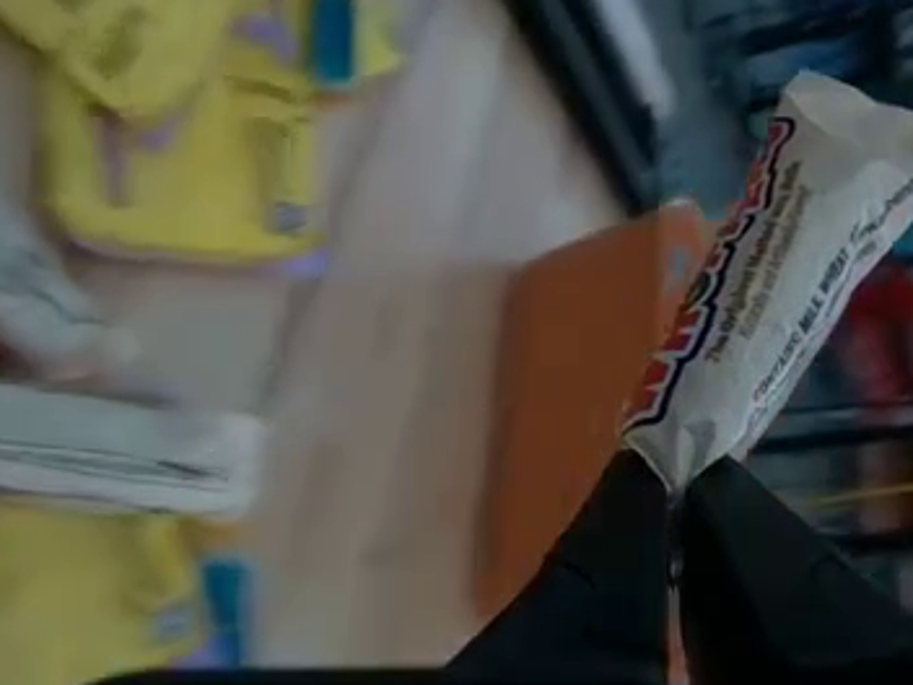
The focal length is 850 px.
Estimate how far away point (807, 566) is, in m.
0.071
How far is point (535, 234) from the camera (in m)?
0.425
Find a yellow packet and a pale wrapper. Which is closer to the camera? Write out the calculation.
Yellow packet: at (193, 190), depth ≈ 21.9 cm
Pale wrapper: at (857, 162), depth ≈ 12.1 cm
Depths: 12.1 < 21.9
Closer: pale wrapper
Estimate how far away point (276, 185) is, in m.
0.242
